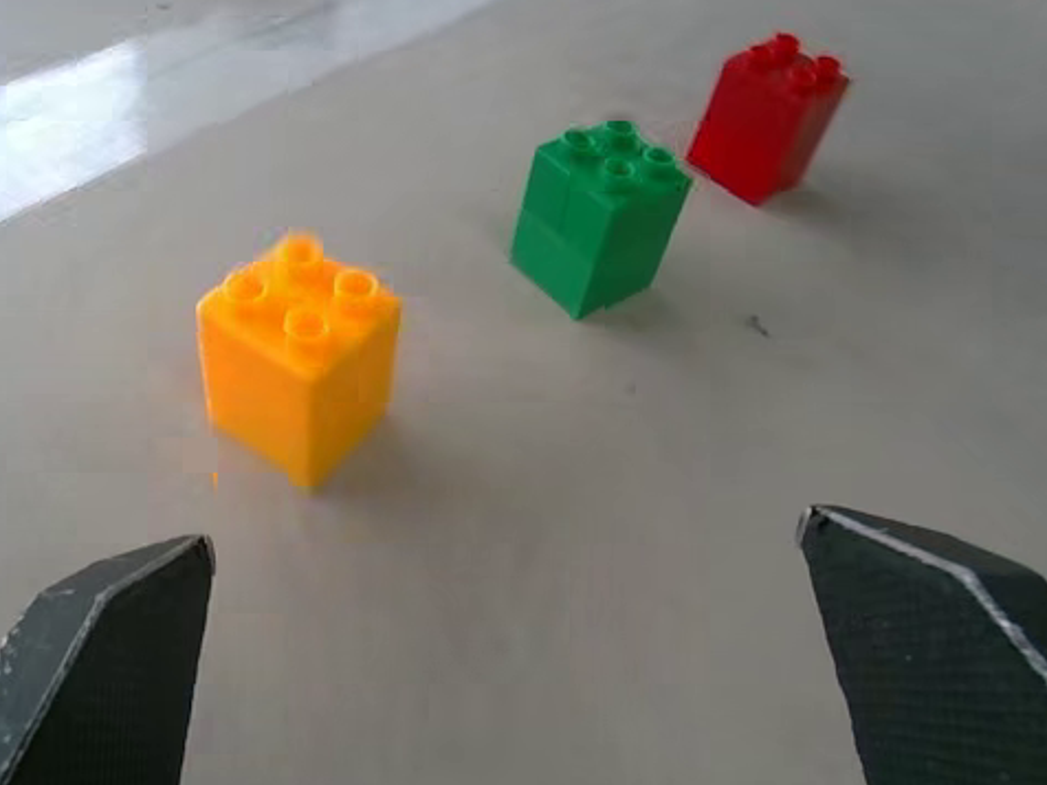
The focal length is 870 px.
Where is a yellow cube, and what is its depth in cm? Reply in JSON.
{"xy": [298, 355], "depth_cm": 17.6}
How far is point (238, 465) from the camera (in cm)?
20.3
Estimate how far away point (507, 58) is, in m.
0.333
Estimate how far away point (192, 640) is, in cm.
9.6
